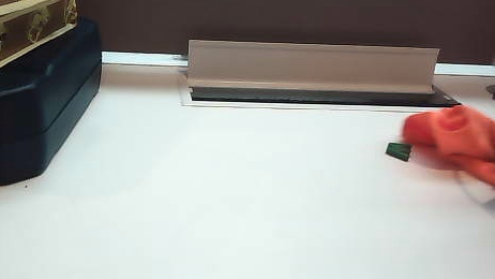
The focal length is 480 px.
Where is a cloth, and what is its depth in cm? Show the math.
Position in the image: (459, 136)
Edge pixels: (454, 164), (480, 114)
Span in pixels = √((480 - 454)² + (164 - 114)²) = 56 px
Real span ≈ 5.4 cm
Distance = focal length · real span / span in pixels = 480 · 5.4 / 56 = 46.3 cm
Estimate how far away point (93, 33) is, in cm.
58.3
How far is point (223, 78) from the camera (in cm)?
70.8
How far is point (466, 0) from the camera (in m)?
0.712
